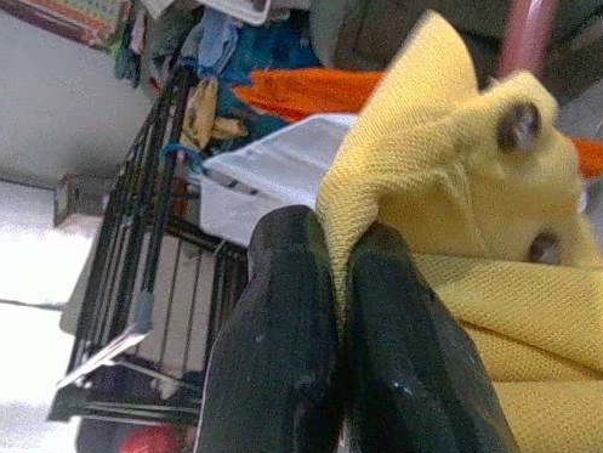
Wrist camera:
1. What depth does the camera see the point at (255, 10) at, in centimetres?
Somewhere near 115.7 centimeters.
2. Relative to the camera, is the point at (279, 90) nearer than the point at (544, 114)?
no
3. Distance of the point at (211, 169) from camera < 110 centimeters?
yes
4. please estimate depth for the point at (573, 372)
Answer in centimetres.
9.9 centimeters from the camera.
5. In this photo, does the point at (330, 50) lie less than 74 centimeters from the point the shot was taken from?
no
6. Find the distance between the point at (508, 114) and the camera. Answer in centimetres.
That's 9.3 centimeters.
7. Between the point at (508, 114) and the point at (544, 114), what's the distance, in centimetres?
Estimated: 0.9 centimeters.
